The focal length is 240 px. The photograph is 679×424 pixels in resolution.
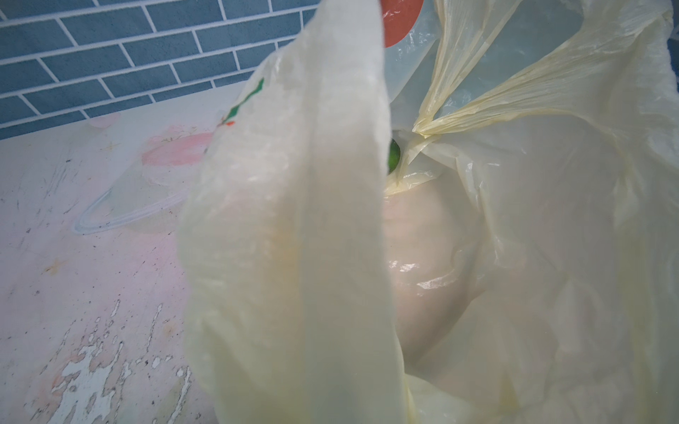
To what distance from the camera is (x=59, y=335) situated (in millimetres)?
227

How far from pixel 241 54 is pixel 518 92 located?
559mm

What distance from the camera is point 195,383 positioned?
20.0 cm

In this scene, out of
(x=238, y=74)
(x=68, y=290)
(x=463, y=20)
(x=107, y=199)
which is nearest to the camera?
(x=463, y=20)

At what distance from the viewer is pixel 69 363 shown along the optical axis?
0.213 metres

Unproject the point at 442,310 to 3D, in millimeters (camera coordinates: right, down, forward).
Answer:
(100, 69, 215)

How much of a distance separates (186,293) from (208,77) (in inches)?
18.54

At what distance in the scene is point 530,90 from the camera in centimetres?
13.3

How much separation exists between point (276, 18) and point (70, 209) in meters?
0.489

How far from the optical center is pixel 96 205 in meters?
0.325

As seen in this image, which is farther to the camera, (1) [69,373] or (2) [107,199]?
(2) [107,199]

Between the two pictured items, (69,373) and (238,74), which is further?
(238,74)

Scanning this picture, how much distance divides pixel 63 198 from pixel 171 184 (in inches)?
5.86

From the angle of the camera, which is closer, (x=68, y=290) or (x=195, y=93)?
(x=68, y=290)

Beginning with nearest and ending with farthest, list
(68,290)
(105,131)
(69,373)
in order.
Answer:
(69,373)
(68,290)
(105,131)

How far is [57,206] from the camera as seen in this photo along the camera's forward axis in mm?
325

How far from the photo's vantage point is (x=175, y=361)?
0.211 m

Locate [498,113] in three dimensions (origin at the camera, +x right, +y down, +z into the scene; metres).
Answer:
(0.105, -0.067, 0.149)

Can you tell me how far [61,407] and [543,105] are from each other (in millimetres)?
401

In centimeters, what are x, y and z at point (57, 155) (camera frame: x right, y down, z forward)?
(-45.0, -11.3, 39.0)

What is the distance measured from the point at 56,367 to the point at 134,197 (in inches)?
7.78

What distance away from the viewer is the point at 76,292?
0.830ft

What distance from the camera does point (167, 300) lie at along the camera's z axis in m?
0.244
